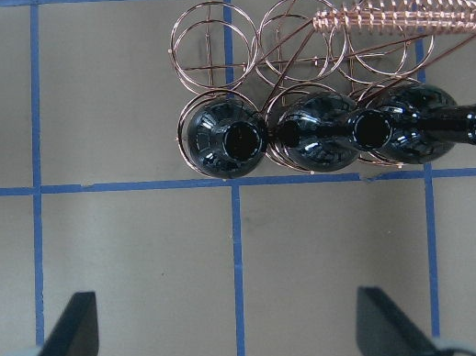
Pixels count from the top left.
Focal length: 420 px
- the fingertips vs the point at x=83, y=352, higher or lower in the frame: higher
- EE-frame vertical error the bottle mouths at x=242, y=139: 50 millimetres up
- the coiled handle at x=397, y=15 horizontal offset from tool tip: 86 millimetres right
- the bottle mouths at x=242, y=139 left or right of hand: right
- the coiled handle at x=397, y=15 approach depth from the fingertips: 52 millimetres
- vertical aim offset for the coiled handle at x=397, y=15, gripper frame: 115 millimetres up
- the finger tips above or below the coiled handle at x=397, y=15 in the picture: below
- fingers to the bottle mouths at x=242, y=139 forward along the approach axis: 114 millimetres
